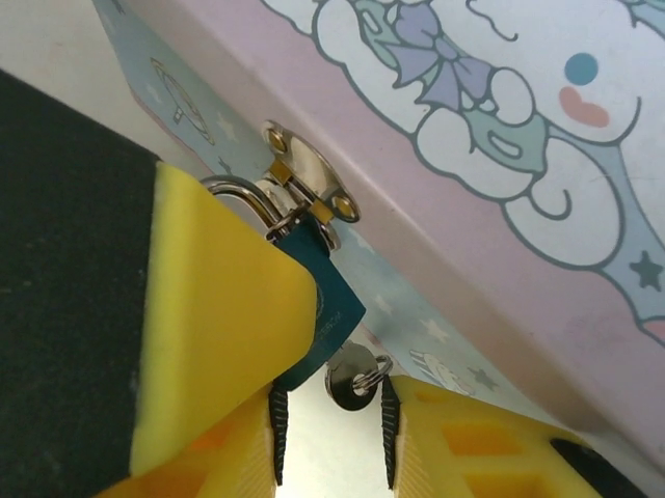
Which one's nearer, the box at (x=468, y=208) or the padlock at (x=333, y=301)? -> The box
Between the point at (x=494, y=433) and the key at (x=351, y=379), which is nearer the lens? -> The point at (x=494, y=433)
Guess how far the point at (x=420, y=435) is from the lens. Answer in cm. No need to be exact. Say it as you would aloud. -> Seven centimetres
